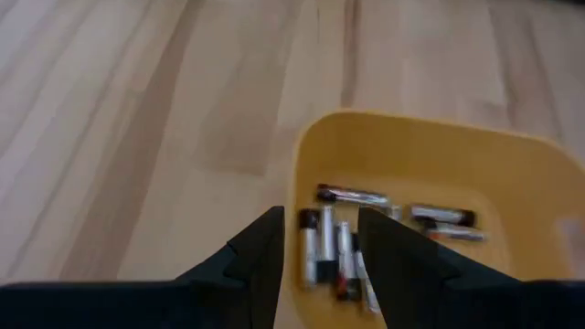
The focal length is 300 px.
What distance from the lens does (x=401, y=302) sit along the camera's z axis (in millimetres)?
74

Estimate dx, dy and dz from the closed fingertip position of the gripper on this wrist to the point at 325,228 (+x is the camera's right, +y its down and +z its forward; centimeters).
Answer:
(0.8, 1.6, 6.1)

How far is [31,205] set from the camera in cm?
16.2

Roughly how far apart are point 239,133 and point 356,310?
127 millimetres

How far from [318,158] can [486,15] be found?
237 mm

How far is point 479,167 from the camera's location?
0.593 ft

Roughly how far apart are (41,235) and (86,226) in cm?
2.2

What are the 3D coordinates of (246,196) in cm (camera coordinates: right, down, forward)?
(-2.9, 1.8, 17.8)

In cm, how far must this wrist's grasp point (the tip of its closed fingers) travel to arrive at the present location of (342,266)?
6.7

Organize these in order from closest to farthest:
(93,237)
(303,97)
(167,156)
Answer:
1. (93,237)
2. (167,156)
3. (303,97)

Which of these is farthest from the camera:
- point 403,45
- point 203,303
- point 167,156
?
point 403,45

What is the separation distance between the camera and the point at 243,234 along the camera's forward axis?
0.262ft

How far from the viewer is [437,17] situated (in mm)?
264

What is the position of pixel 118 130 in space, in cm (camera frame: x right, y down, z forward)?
(-11.1, -2.4, 18.5)

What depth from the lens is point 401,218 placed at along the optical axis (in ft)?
0.599

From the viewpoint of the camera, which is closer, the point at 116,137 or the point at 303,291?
the point at 303,291

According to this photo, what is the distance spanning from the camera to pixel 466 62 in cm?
24.7

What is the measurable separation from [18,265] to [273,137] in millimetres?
152

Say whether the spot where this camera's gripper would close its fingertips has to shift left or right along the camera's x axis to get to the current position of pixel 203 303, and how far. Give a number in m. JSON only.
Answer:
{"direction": "left", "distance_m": 0.021}

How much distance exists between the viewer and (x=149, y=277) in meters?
0.155

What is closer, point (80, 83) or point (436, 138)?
point (436, 138)

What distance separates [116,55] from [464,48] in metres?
0.278

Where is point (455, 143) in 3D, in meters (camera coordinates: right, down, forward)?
(0.093, -0.014, 0.169)

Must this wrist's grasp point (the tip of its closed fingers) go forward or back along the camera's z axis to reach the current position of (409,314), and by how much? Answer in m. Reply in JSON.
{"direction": "back", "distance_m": 0.039}

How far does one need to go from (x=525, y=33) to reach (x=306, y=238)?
28.4 cm

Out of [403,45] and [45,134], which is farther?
[403,45]

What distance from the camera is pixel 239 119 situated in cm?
19.9
